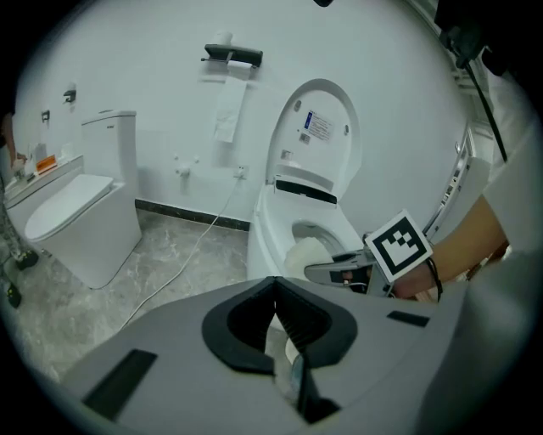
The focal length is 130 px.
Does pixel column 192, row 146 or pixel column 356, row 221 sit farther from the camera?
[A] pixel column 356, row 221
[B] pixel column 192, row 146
A
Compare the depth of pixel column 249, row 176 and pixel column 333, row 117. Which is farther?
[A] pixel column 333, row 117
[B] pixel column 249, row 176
B
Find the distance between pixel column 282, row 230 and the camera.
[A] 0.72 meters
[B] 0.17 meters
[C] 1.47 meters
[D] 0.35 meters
D
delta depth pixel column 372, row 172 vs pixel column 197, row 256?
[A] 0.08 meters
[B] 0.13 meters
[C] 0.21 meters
B
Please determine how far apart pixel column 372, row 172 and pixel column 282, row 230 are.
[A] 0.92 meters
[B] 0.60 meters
A
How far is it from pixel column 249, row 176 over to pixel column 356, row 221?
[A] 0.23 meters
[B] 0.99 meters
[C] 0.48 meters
B
